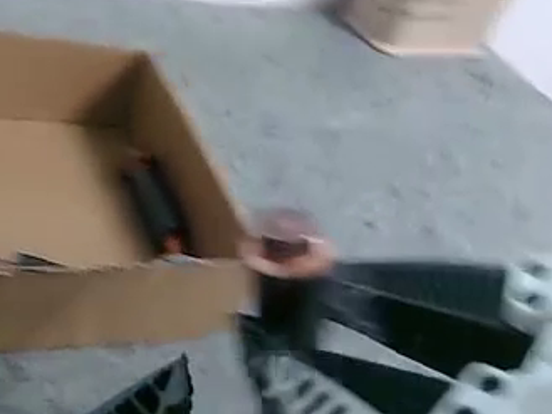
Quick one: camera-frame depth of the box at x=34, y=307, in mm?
The box at x=34, y=307 sits about 269 mm away.

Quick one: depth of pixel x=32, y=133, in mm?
Pixel x=32, y=133 sits about 392 mm away.

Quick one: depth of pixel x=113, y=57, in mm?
Pixel x=113, y=57 sits about 396 mm away.

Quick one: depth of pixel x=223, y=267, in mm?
Pixel x=223, y=267 sits about 297 mm away.

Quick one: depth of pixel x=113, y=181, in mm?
Pixel x=113, y=181 sits about 387 mm away.

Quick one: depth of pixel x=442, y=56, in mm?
Pixel x=442, y=56 sits about 717 mm away.

